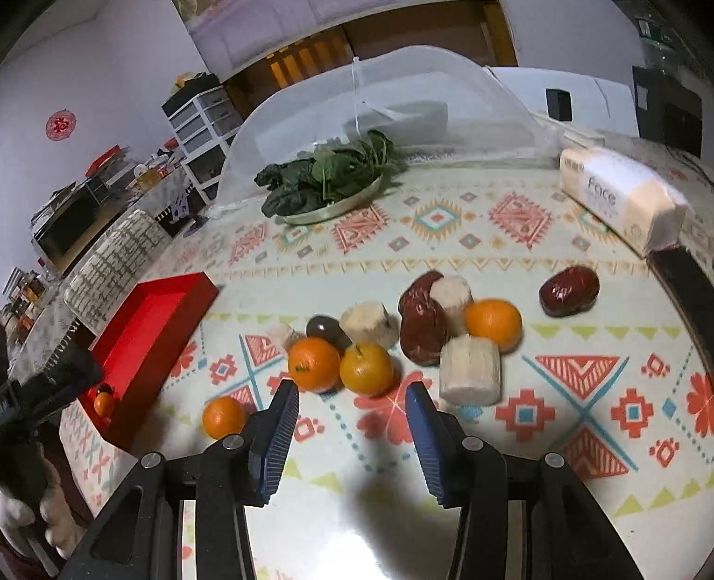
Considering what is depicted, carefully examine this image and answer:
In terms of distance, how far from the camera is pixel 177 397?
0.758 ft

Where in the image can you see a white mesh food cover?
[401,84]

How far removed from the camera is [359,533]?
11.5cm

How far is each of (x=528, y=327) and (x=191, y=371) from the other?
0.30m

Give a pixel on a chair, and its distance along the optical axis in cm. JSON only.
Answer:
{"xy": [116, 262], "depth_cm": 62.9}

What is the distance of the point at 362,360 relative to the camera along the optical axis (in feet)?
0.55

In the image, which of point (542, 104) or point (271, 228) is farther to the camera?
point (542, 104)

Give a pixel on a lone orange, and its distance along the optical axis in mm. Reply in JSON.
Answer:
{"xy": [224, 416], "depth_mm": 168}

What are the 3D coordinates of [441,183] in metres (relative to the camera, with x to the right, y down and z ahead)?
(0.112, -0.142, 0.353)

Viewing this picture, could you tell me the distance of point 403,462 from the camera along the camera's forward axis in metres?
0.14

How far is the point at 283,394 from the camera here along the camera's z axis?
10.0 centimetres

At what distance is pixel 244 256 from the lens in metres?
0.38

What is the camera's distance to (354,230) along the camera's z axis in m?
0.33

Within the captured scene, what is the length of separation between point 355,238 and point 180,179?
164.5 centimetres

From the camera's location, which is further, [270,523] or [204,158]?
[204,158]

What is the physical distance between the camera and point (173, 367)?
0.871ft

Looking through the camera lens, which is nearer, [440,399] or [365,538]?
[365,538]

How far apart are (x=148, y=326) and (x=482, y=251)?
17.76 inches

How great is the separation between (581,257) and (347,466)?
25.0cm

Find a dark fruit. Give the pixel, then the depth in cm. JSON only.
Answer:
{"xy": [324, 328], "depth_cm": 20.4}

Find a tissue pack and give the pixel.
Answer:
(621, 196)

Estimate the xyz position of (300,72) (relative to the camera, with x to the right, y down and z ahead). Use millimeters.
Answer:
(-306, -1246, 1265)
